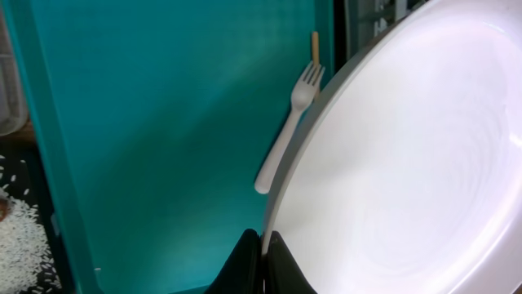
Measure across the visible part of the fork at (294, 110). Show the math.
Physical size ≈ 16.1 cm
Edge pixels: (257, 191), (316, 65)
Size in the image = √((316 − 257)² + (191 − 65)²) = 139 px
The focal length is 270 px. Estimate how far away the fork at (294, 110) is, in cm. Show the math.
Distance = focal length × physical size / size in the image = 270 × 16.1 / 139 = 31.3 cm
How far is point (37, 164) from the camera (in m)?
0.249
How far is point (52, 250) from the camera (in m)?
0.255
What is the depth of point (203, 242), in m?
0.315
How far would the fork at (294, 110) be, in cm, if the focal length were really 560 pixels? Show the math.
Distance = focal length × physical size / size in the image = 560 × 16.1 / 139 = 64.9 cm
